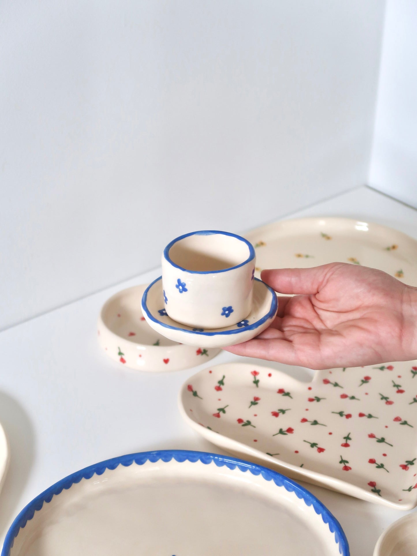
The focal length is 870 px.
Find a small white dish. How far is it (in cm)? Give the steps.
Pixel: (212, 335)
Endpoints: (146, 318), (274, 316)
Apparent size = √((274 − 146)² + (318 − 316)²) = 128 px
Real size ≈ 9.4 cm
Distance = focal length × real size / apparent size = 870 × 9.4 / 128 = 63.9 cm
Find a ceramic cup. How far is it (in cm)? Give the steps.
Pixel: (208, 279)
Endpoints: (201, 328), (214, 231)
Apparent size = √((214 − 201)² + (328 − 231)²) = 98 px
Real size ≈ 7.1 cm
Distance = focal length × real size / apparent size = 870 × 7.1 / 98 = 63.0 cm
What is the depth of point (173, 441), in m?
0.69
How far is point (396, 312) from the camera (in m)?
0.67
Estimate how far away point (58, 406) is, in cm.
72.6
